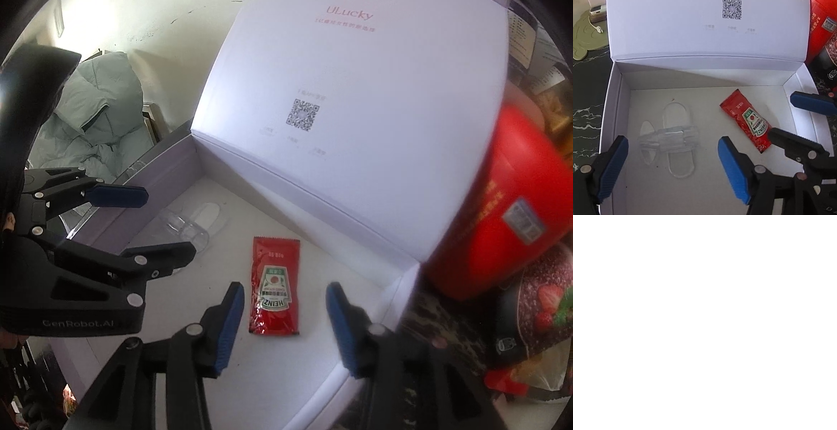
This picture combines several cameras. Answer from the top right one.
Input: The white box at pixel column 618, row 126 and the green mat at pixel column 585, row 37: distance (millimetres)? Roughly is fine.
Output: 199 millimetres
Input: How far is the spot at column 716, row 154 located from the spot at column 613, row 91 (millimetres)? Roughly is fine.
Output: 118 millimetres
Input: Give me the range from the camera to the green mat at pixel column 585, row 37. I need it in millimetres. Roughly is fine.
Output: 189 millimetres
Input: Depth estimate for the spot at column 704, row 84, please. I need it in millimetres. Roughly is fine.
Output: 180 millimetres
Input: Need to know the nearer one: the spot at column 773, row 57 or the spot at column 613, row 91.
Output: The spot at column 613, row 91
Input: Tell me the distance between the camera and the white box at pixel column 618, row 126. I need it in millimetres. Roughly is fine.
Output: 123 millimetres
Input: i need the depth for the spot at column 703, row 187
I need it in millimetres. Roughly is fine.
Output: 142 millimetres
